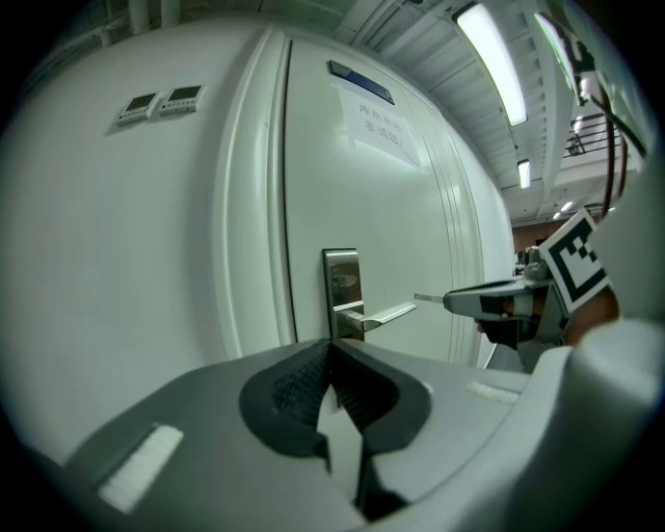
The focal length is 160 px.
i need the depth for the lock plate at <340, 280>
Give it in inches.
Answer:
Looks like 10.6 inches.
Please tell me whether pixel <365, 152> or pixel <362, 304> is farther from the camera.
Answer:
Pixel <365, 152> is further.
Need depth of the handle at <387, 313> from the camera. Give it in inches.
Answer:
Close to 9.8 inches.
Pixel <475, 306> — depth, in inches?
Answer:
About 5.5 inches.
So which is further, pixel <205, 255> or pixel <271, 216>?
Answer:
Pixel <271, 216> is the more distant one.
